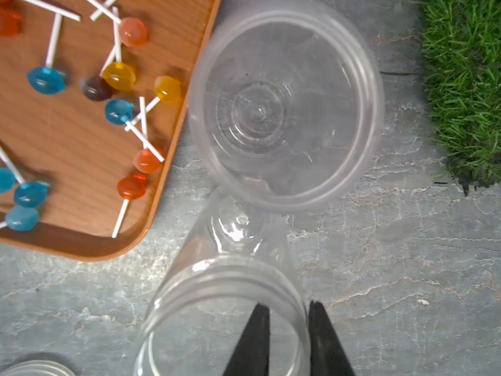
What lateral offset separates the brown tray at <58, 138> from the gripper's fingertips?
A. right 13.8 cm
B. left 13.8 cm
B.
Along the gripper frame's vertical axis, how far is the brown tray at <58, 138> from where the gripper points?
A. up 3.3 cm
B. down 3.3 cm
A.
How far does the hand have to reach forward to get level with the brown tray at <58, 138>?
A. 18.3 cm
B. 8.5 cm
B.
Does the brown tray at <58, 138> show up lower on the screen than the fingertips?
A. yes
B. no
B.
